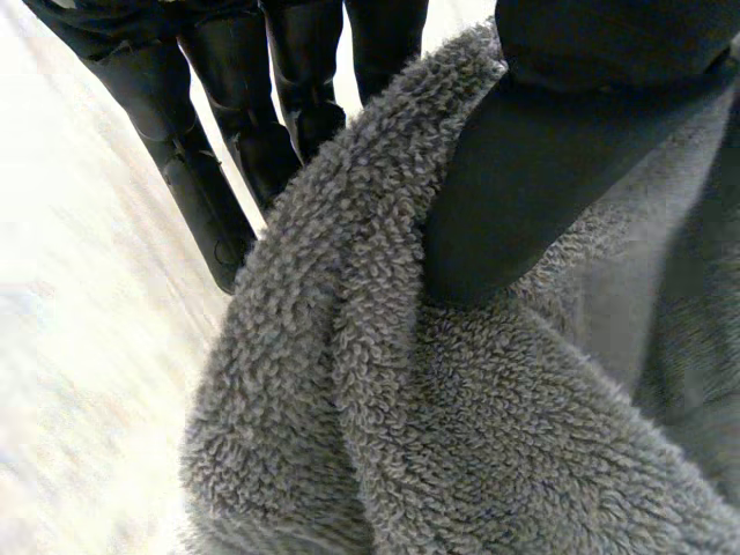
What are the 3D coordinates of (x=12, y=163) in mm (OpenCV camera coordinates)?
(-428, -141, 536)

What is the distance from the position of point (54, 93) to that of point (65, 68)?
36 mm

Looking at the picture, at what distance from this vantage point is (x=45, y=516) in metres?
0.515

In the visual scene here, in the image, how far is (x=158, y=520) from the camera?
0.564 meters

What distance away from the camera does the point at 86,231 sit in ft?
1.845

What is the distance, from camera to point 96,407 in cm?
54.7

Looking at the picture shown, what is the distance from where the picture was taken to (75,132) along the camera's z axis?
22.39 inches

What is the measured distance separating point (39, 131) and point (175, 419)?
15.56 inches

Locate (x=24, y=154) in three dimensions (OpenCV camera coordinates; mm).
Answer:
(-418, -154, 543)

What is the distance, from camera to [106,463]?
1.792 feet

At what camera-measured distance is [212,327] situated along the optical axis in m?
0.618

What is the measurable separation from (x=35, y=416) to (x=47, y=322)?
0.110 meters

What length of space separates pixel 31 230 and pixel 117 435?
26.8 cm

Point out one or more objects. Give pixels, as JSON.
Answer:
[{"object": "towel", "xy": [439, 439]}]

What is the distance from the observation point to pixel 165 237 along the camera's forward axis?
1.978 feet
